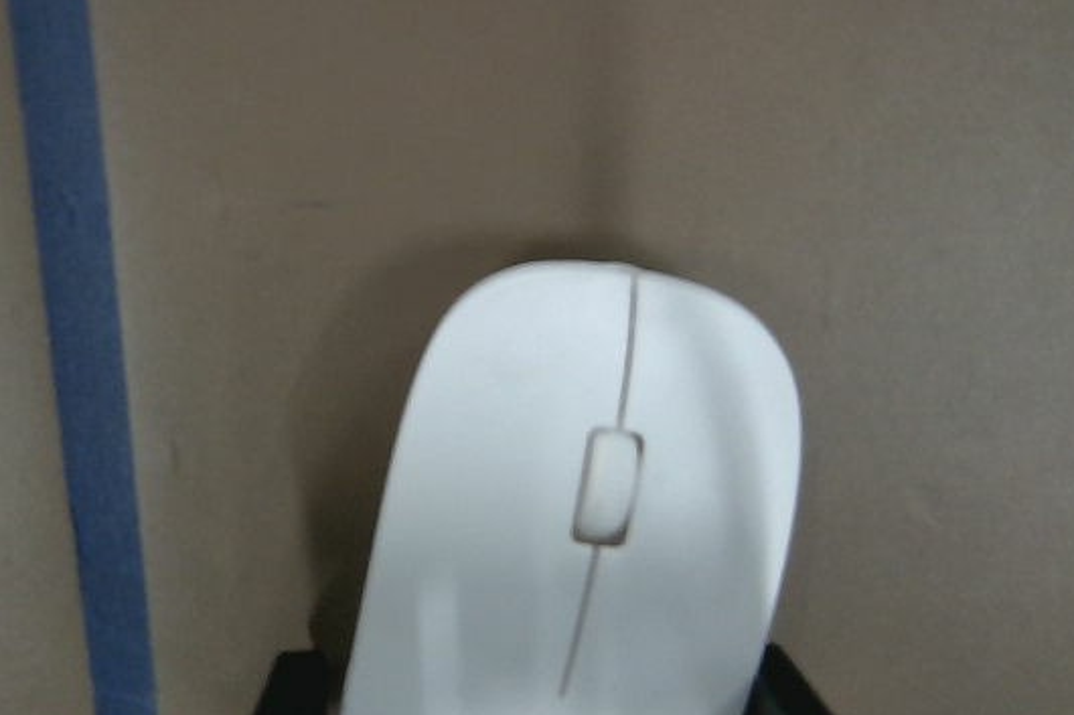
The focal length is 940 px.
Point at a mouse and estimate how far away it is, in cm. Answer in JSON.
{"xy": [584, 523], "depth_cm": 12.5}
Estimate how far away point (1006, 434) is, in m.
0.149
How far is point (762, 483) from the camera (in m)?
0.126
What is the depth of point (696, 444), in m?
0.124
